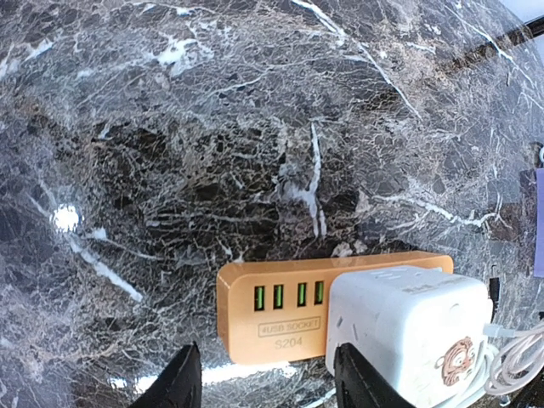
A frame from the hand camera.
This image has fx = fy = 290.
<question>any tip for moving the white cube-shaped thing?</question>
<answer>grip its sides gently, mind the cables</answer>
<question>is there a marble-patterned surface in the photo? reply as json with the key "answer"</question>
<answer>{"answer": "yes"}</answer>
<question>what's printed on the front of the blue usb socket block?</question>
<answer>it's orange, and says 4usb socket s204</answer>
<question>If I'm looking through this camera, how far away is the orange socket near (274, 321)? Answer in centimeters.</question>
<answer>13.2</answer>
